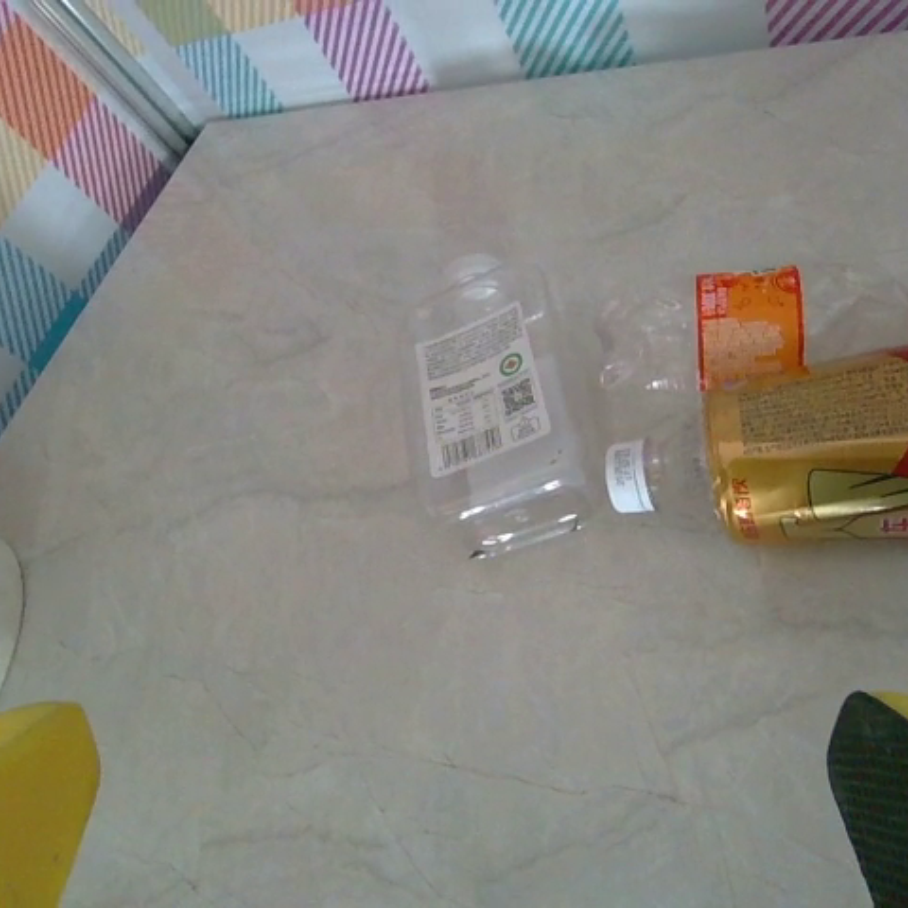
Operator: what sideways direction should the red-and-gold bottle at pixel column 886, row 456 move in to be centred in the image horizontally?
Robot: left
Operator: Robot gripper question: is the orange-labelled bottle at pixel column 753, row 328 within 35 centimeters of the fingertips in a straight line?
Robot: Yep.
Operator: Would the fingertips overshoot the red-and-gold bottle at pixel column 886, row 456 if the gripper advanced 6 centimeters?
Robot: Nope.
